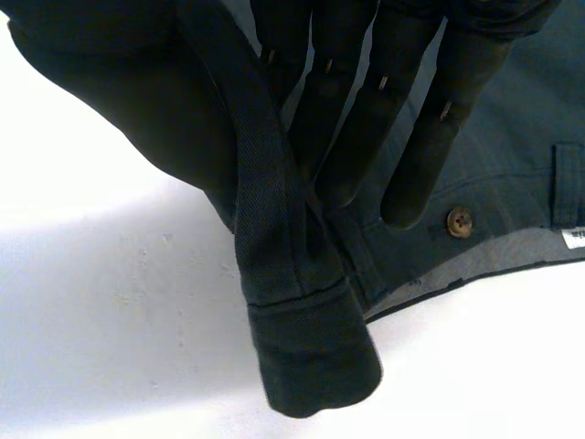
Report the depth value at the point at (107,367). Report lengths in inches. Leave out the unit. 9.9
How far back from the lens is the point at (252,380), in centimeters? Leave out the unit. 25.6
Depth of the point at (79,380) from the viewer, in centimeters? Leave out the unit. 24.9
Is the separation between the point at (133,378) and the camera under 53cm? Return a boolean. True
